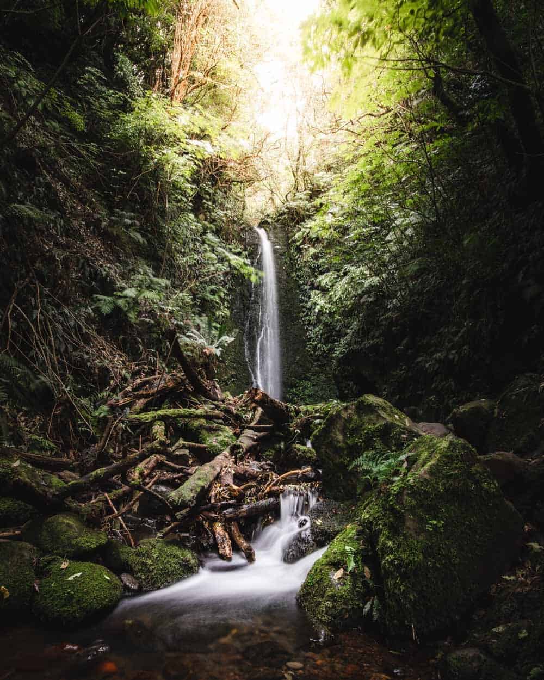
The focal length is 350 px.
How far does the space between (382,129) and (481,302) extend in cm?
484

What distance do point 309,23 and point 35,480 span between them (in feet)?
15.4

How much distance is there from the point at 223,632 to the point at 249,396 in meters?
4.09

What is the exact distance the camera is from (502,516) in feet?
8.72

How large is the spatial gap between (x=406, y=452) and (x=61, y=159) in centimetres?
780

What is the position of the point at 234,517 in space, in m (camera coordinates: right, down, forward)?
(-0.45, 2.16, 4.25)

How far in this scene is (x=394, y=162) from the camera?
20.7 feet

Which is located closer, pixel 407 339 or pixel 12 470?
pixel 12 470

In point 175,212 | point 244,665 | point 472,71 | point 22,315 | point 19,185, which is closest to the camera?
point 244,665

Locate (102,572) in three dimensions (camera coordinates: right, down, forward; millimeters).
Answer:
(-1457, 1999, 3002)

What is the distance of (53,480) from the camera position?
135 inches

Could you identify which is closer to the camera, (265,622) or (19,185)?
(265,622)

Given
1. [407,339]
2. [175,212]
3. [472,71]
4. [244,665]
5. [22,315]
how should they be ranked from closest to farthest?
[244,665]
[472,71]
[22,315]
[407,339]
[175,212]

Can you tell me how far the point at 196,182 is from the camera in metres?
11.2

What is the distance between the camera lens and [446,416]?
18.9 ft

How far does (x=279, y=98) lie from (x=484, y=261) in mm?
12302

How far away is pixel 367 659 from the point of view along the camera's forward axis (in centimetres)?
226

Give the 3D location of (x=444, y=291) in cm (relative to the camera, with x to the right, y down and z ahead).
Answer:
(321, -91, 652)

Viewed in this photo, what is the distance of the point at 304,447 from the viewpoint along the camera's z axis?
19.7 feet

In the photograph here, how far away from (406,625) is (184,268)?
346 inches

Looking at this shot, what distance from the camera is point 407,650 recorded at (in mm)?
2297

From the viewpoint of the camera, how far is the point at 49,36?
298 inches

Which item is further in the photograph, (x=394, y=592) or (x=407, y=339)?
(x=407, y=339)
